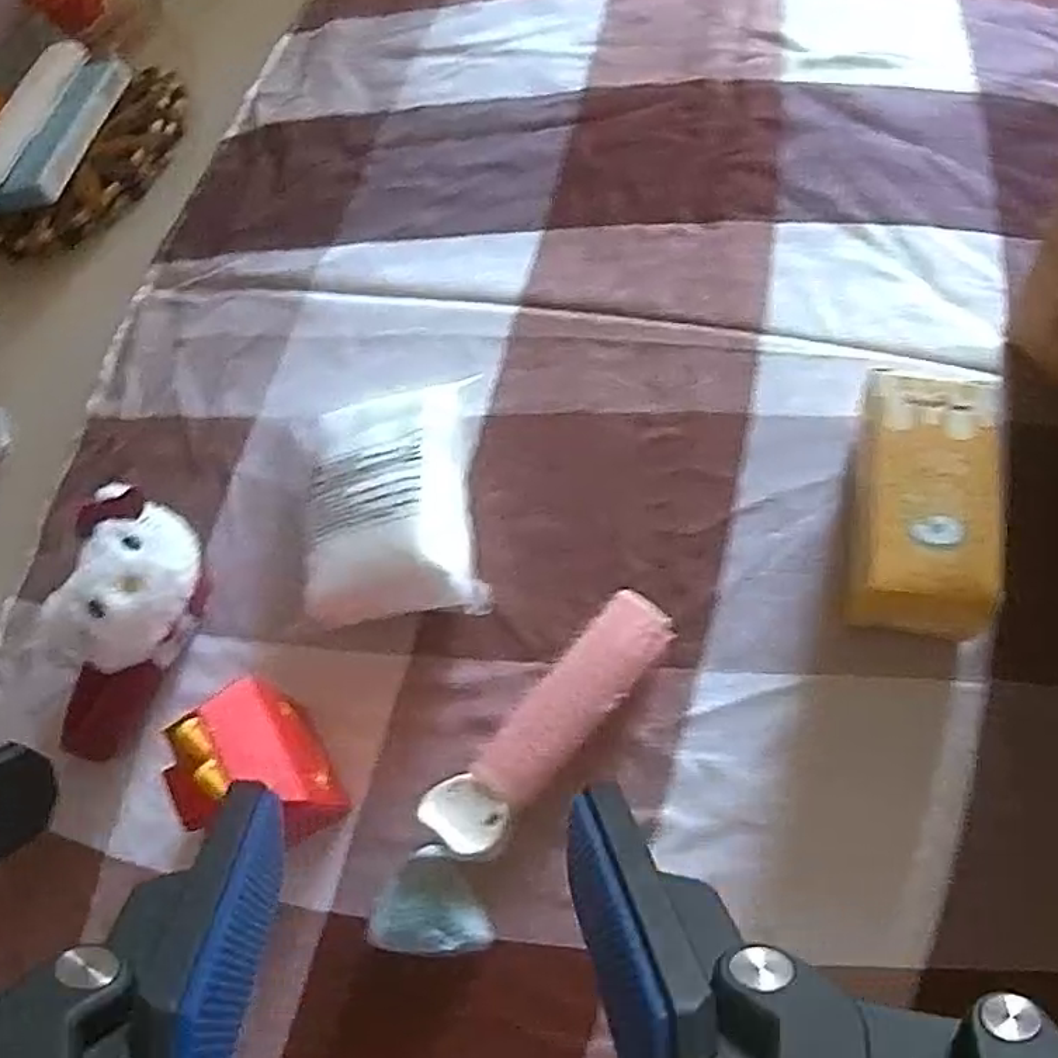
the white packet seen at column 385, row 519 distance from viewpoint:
31.1cm
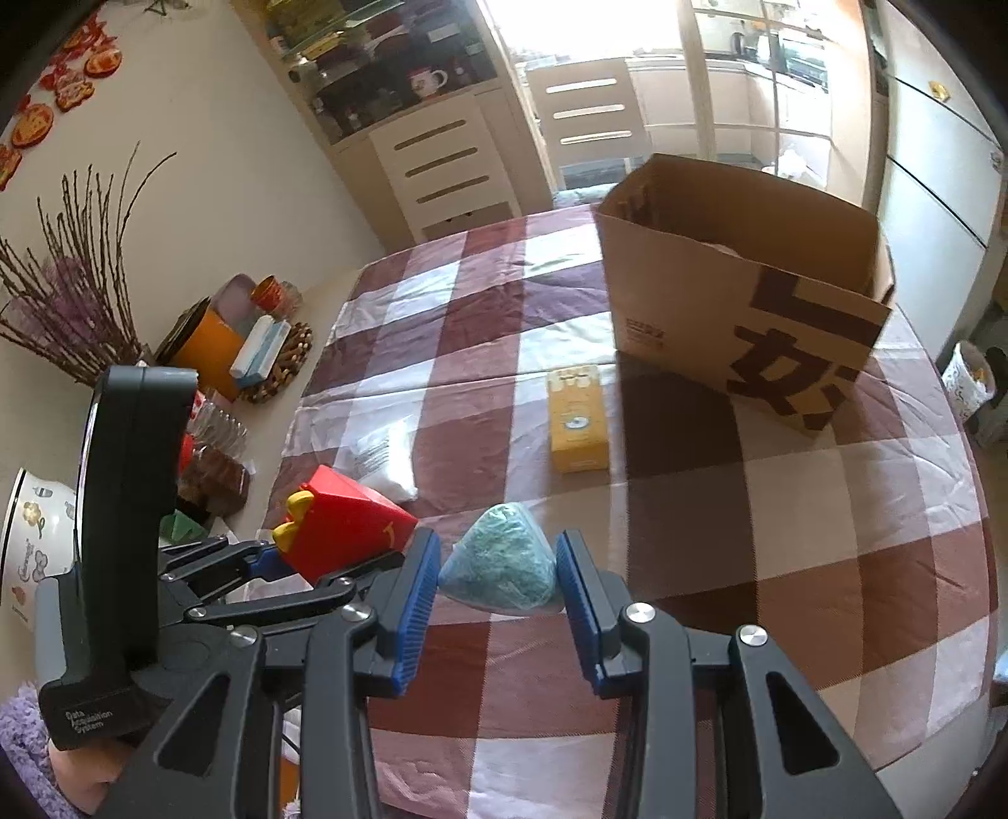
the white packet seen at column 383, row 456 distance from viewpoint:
36.5cm
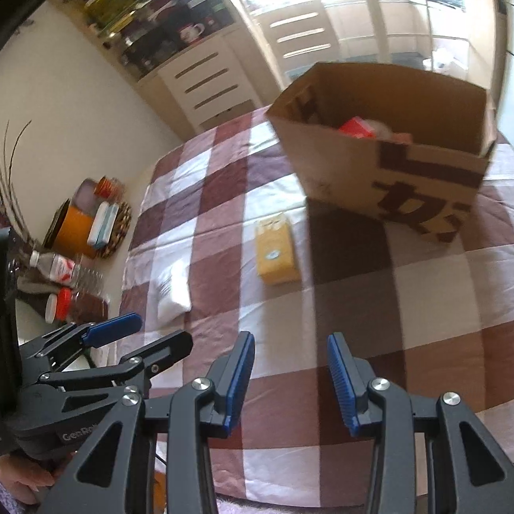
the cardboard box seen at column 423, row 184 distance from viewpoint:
19.0cm
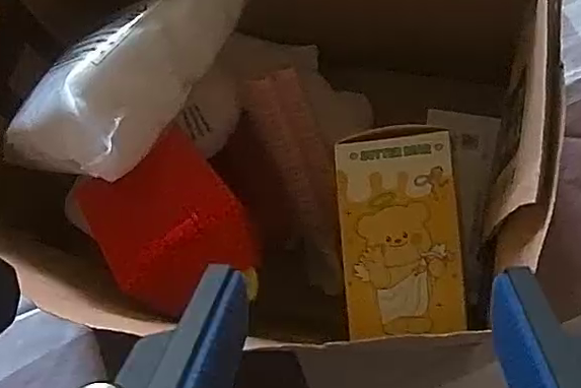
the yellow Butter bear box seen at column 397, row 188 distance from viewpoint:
23.3cm
